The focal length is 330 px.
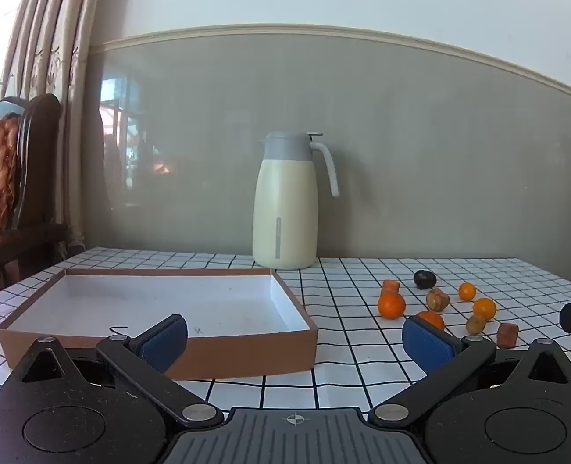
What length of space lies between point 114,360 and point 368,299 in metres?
0.473

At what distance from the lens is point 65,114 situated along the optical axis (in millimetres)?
690

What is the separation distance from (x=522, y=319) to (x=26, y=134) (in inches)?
41.93

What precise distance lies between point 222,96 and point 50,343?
762 mm

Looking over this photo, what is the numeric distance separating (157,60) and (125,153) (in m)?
0.256

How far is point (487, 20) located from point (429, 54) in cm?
28.7

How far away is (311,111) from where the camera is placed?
746 mm

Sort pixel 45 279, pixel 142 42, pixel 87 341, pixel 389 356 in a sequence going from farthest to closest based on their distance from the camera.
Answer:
pixel 142 42, pixel 45 279, pixel 389 356, pixel 87 341

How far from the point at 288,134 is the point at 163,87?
380mm

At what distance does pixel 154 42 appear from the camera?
71.6 centimetres

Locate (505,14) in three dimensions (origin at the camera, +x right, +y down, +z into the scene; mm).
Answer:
(684, -697, 687)

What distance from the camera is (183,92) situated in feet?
2.429

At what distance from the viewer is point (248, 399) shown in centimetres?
26.0

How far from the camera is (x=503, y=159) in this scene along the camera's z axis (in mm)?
753

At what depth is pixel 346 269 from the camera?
675mm

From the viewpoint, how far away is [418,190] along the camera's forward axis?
0.771 meters

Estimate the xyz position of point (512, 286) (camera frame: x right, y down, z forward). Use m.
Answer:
(0.460, 0.108, 0.544)

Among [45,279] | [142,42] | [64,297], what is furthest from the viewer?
[142,42]

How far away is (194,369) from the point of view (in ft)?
0.908

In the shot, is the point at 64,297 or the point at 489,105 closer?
the point at 64,297

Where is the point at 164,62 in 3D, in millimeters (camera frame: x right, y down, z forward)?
(-315, -437, 726)

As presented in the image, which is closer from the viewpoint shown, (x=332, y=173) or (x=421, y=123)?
(x=332, y=173)

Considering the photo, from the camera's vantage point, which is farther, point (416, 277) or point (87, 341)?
point (416, 277)
